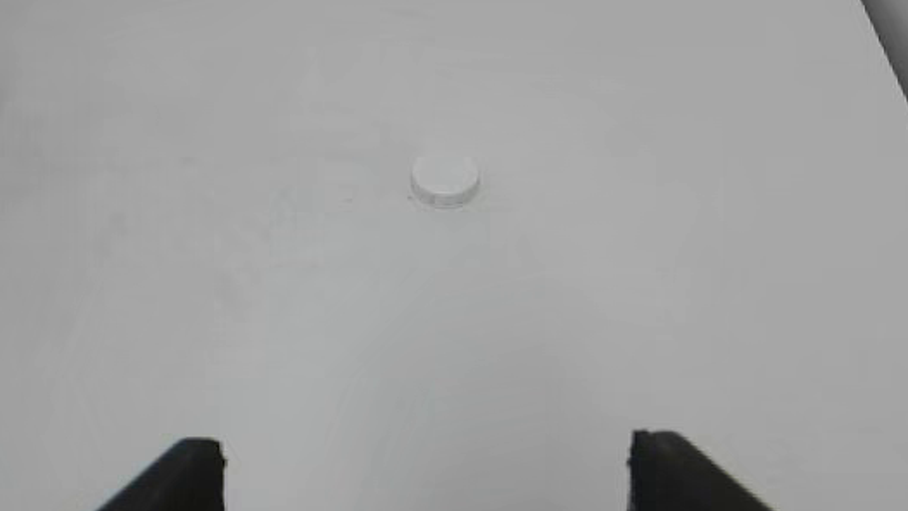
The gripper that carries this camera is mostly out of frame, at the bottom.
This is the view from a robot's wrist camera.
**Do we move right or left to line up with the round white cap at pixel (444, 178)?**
I'm going with right.

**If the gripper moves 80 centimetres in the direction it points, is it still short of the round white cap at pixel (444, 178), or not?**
no

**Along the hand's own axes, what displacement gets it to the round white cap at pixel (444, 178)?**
Move 1.4 centimetres right, 4.7 centimetres down and 34.9 centimetres forward.

